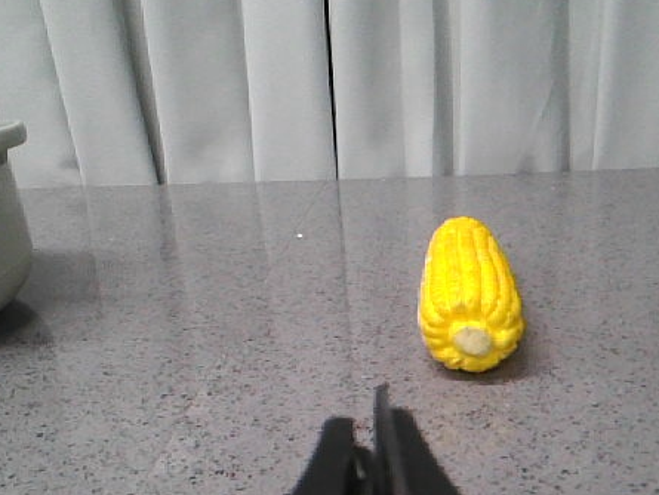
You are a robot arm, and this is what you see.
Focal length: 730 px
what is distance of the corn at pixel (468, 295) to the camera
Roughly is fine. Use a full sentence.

Measured from the camera, the corn at pixel (468, 295) is 342 millimetres away.

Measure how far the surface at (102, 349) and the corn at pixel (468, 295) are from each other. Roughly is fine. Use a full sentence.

Between the surface at (102, 349) and the corn at pixel (468, 295), the distance is 210 millimetres.

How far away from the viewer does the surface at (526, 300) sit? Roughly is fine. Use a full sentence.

The surface at (526, 300) has a depth from the camera of 443 millimetres.

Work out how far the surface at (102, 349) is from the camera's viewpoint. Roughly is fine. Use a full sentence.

Looking through the camera, the surface at (102, 349) is about 417 millimetres away.

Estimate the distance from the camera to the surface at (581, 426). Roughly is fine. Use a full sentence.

From the viewpoint of this photo, the surface at (581, 426) is 308 millimetres away.

